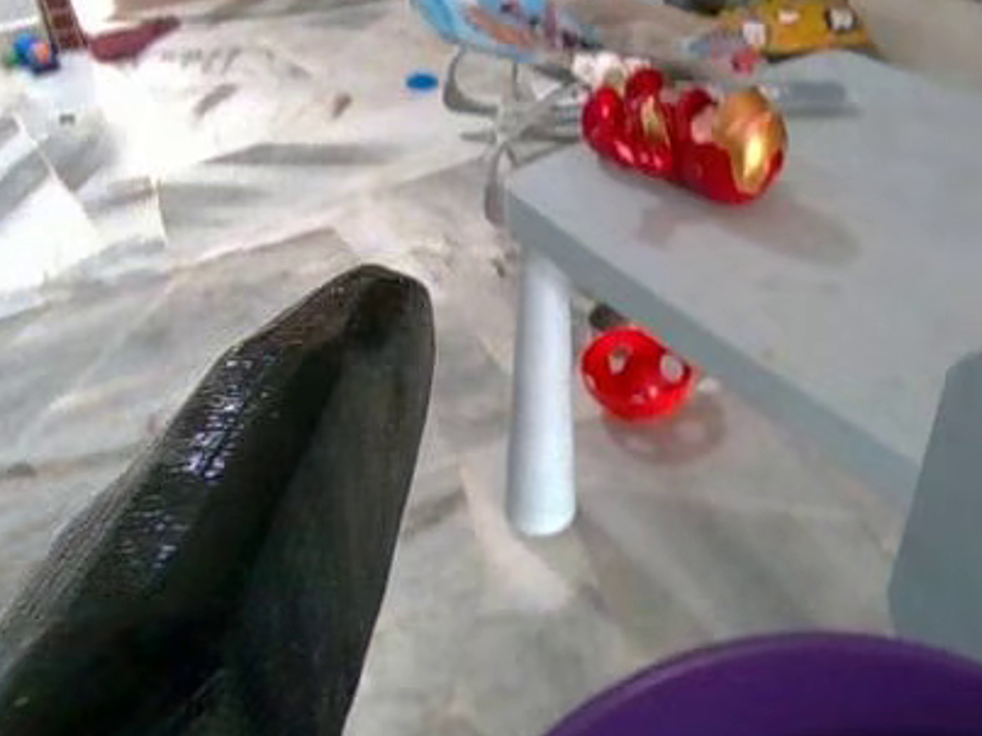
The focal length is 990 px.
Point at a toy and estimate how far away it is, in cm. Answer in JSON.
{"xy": [712, 145], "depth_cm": 84.7}
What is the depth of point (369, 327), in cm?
8.6
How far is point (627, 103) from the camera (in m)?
0.907
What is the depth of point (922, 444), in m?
0.639
